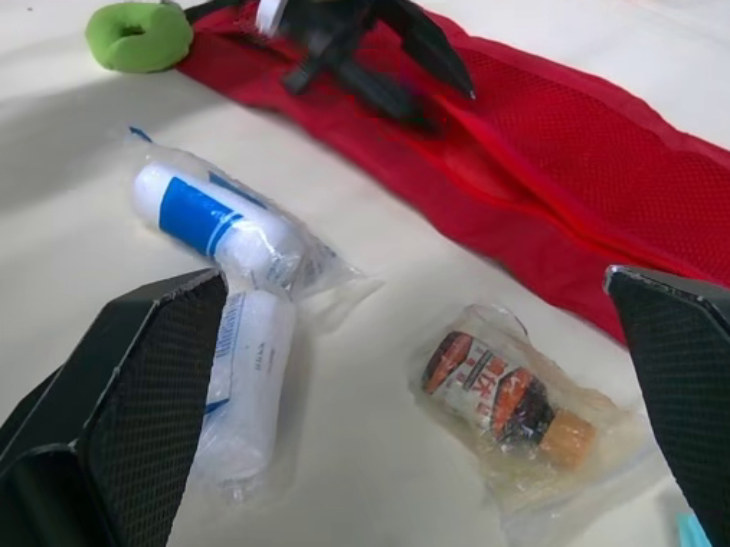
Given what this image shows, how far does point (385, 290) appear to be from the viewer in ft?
0.852

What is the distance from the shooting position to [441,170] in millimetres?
308

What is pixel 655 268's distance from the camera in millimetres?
268

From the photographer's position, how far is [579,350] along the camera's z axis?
241 mm

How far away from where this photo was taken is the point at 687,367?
0.079m

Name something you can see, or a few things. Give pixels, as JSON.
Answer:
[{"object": "green ring", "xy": [138, 35]}]

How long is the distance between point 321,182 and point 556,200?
12.3 cm

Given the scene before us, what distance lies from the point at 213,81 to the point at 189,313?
31.5cm

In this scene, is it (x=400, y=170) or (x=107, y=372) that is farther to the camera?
(x=400, y=170)

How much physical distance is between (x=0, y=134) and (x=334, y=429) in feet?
0.864

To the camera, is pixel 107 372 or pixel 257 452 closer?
pixel 107 372

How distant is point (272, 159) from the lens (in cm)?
31.6

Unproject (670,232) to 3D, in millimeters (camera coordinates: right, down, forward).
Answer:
(156, -21, 288)

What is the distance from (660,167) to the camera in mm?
315

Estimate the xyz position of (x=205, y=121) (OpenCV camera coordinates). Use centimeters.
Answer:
(-9.7, -9.2, 33.8)

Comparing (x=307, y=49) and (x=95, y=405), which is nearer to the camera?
(x=95, y=405)

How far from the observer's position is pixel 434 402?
22.0 centimetres

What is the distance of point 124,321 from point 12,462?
0.070ft
